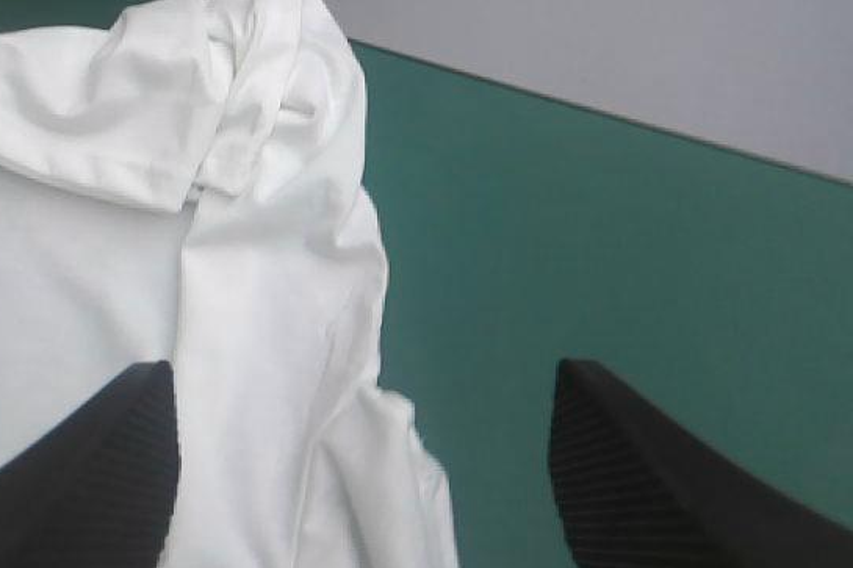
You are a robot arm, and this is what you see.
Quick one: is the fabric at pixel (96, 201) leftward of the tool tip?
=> yes
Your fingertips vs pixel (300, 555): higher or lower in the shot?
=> higher
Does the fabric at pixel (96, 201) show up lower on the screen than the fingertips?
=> no
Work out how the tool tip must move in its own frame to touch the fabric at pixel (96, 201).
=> 11.9 cm to the left, then 4.8 cm down, then 23.0 cm forward
